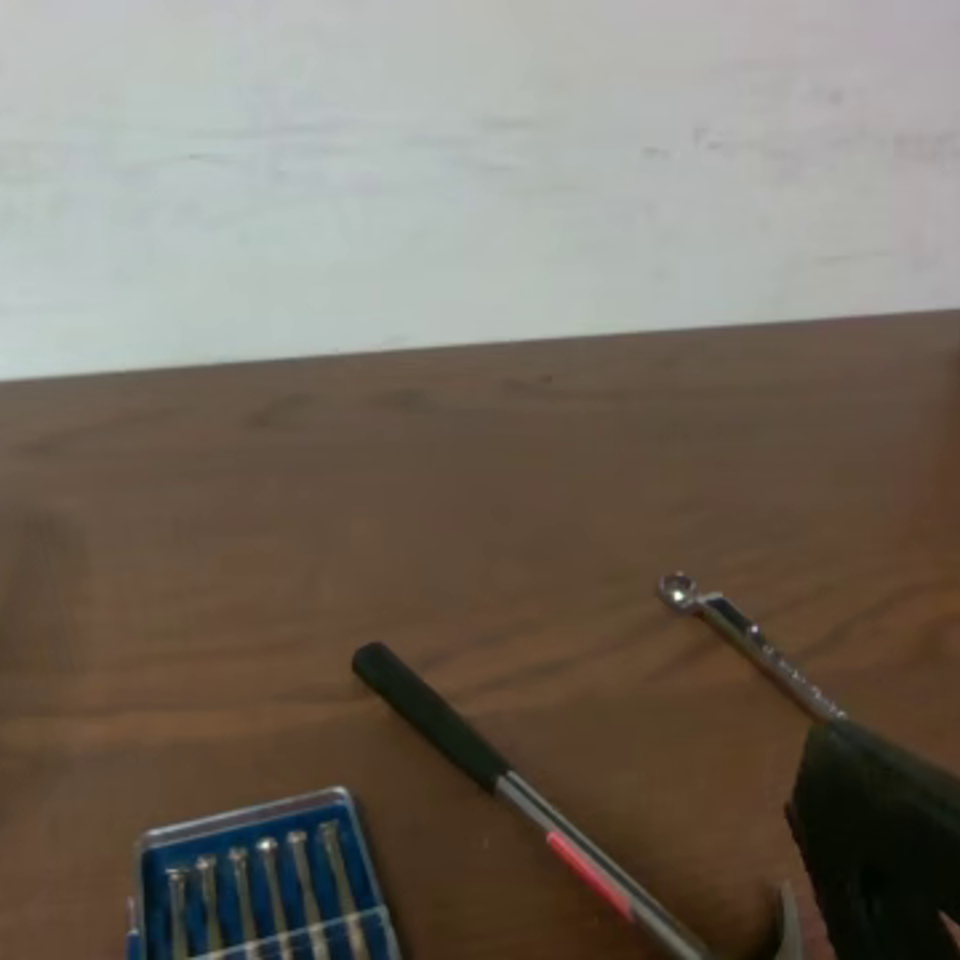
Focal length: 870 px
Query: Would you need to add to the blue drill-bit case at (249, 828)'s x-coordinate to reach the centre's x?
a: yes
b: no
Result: a
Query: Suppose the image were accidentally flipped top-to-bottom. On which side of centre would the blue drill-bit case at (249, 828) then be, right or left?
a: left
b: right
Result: a
